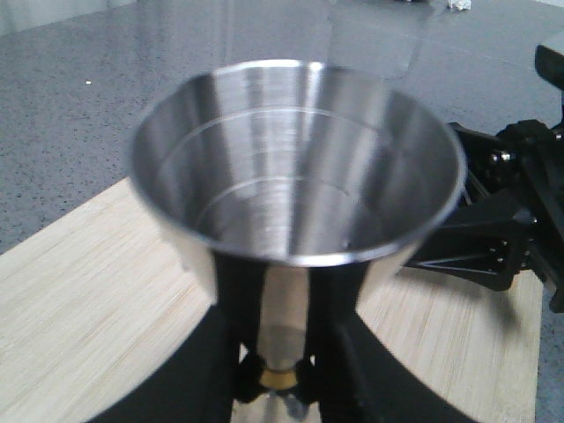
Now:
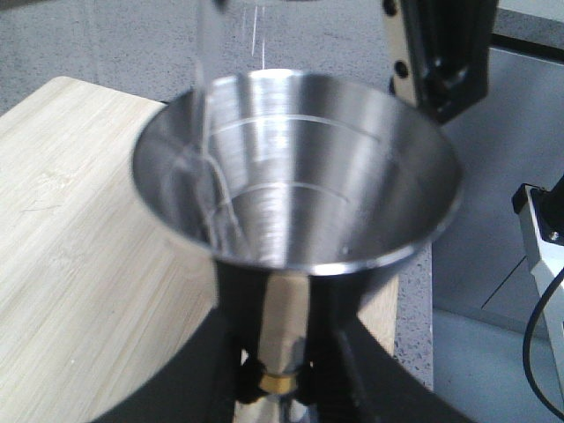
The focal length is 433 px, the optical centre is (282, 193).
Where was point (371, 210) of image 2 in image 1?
moved
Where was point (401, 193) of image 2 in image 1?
moved
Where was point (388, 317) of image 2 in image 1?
[529, 393]
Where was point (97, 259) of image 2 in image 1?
hidden
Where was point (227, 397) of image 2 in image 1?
on the gripper
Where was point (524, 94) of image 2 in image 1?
out of view
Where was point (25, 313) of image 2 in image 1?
[189, 314]
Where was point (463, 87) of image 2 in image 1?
moved
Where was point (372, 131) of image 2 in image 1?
moved
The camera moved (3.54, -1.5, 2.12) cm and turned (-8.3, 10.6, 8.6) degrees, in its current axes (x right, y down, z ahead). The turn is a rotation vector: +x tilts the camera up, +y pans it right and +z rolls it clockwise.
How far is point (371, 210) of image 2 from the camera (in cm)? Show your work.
Same point in image 1: it moved, so can't triangulate
Depth by eye ≈ 12.2 cm
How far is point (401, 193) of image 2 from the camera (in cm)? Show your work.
Same point in image 1: it moved, so can't triangulate
Depth by eye ≈ 11.1 cm
